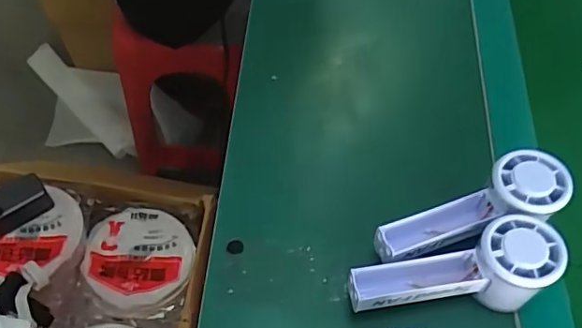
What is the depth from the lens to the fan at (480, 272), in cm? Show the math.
Opposite edges: (353, 311), (562, 238)
Real size parallel to the image plane: about 17.1 cm
Apparent size = sqrt((562 - 353)^2 + (311 - 238)^2) = 221 px
Focal length: about 540 px
Depth = focal length * real size / apparent size = 540 * 17.1 / 221 = 41.8 cm
